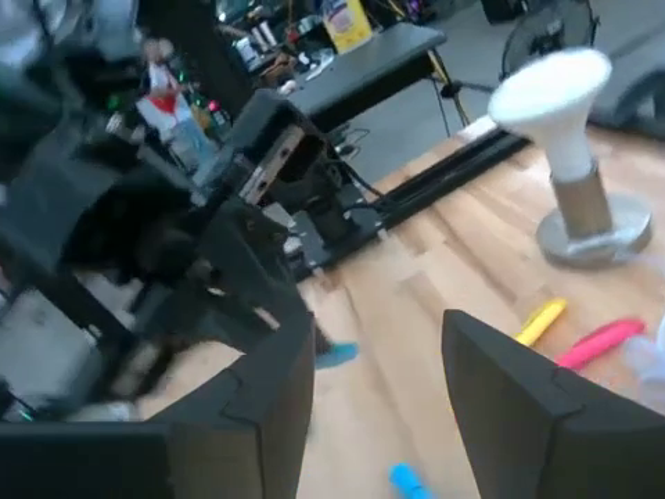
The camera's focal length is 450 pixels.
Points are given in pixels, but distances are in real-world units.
The Euclidean distance from the spot at (197,313) to the spot at (489,359) measures 160 mm.
Between the spot at (607,108) and the spot at (197,313), the object deeper in the scene is the spot at (607,108).
Seen from the camera, the spot at (500,286) lies further off than the spot at (554,434) by about 384 mm.
Relative to the camera, the spot at (391,313) sits at a depth of 499 mm.
Looking through the camera, the spot at (489,359) is about 80 mm away.
In this image, the depth of the spot at (180,406) is roughly 61 mm.
